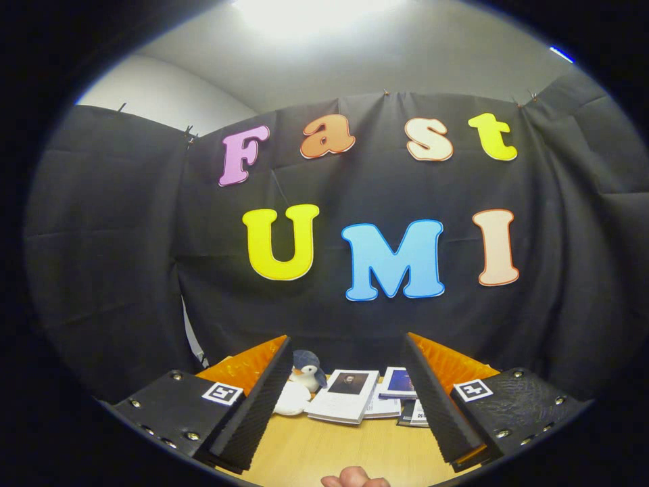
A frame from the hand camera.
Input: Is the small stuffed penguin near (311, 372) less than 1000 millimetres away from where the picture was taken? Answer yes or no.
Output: yes
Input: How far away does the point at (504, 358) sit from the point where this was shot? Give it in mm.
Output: 547 millimetres
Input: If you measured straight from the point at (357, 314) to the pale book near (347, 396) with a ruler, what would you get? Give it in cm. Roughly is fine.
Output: 35 centimetres
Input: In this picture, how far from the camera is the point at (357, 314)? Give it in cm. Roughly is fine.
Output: 76 centimetres
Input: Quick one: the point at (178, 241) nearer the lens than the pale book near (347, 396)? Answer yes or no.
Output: no
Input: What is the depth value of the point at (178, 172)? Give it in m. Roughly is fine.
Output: 1.15 metres
